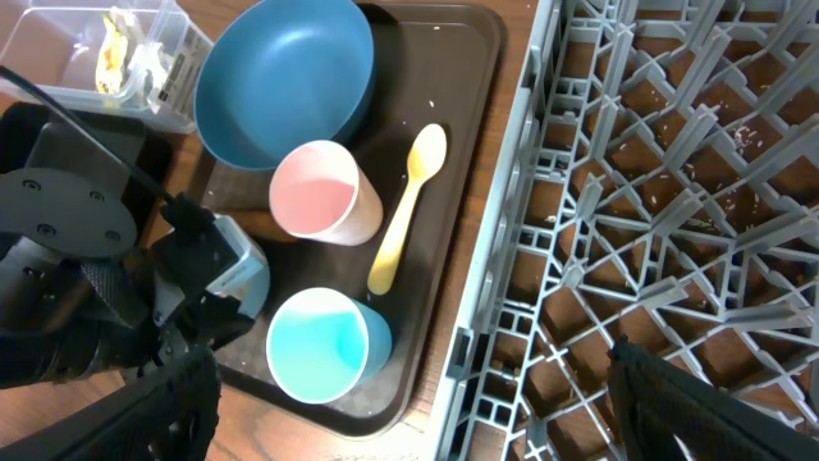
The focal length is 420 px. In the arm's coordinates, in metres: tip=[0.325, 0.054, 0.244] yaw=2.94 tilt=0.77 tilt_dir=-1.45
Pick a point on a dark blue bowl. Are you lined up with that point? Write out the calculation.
Dark blue bowl: pixel (286, 77)
Spot straight below the gripper: (501, 361)
Gap right in the picture ≈ -0.214 m
Gap up in the picture ≈ 0.298 m
Picture right, in the arm's axes = (cos(yaw), sin(yaw)) = (cos(2.94), sin(2.94)) = (-0.980, 0.200)
Picture up, in the arm's axes = (-sin(yaw), cos(yaw)) = (-0.200, -0.980)
Move = gap right × picture right + gap up × picture up = -0.214 × (-0.980, 0.200) + 0.298 × (-0.200, -0.980) = (0.150, -0.335) m
Target = tip + move = (0.325, 0.054) + (0.150, -0.335) = (0.475, -0.281) m
Length of the move = √(0.150² + (-0.335)²) = 0.367 m
Lined up (within 0.02 m)? 0.367 ≥ 0.02, so no
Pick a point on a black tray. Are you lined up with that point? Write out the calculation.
Black tray: pixel (439, 40)
Spot straight below the gripper: (501, 361)
Gap right in the picture ≈ -0.041 m
Gap up in the picture ≈ 0.305 m
Picture right, in the arm's axes = (cos(yaw), sin(yaw)) = (cos(2.94), sin(2.94)) = (-0.980, 0.200)
Picture up, in the arm's axes = (-sin(yaw), cos(yaw)) = (-0.200, -0.980)
Move = gap right × picture right + gap up × picture up = -0.041 × (-0.980, 0.200) + 0.305 × (-0.200, -0.980) = (-0.021, -0.307) m
Target = tip + move = (0.325, 0.054) + (-0.021, -0.307) = (0.304, -0.253) m
Length of the move = √((-0.021)² + (-0.307)²) = 0.308 m
Lined up (within 0.02 m)? 0.308 ≥ 0.02, so no
